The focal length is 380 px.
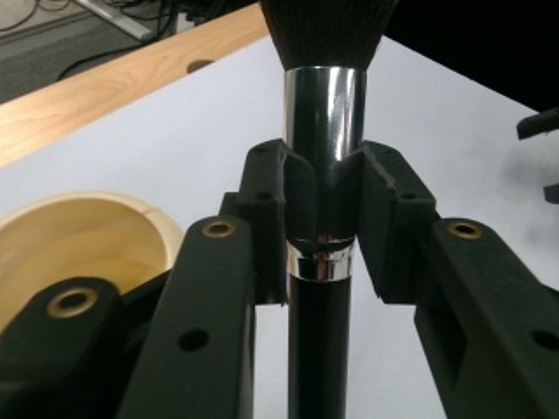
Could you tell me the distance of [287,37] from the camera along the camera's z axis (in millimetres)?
97

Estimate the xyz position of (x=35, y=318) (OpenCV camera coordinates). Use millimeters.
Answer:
(-37, 17, 60)

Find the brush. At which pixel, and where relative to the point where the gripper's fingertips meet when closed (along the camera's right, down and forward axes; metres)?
[324,157], offset (0.002, -0.009, -0.006)

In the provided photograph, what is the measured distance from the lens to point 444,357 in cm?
7.3

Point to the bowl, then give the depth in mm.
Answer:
(60, 262), 202 mm

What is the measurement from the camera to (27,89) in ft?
4.62

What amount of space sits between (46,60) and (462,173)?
1.69 metres

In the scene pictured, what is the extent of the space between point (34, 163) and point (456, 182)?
1.292 feet

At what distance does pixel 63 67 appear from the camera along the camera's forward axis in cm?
152.5

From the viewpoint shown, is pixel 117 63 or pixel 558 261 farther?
pixel 117 63

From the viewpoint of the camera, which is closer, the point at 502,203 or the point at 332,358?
the point at 332,358

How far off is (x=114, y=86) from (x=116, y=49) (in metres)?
1.43

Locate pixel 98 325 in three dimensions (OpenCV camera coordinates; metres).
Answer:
(-0.027, 0.018, 0.059)

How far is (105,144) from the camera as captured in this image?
351 millimetres

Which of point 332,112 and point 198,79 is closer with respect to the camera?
point 332,112

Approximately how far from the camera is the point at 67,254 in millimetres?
203

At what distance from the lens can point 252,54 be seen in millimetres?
484

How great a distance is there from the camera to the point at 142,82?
17.68 inches
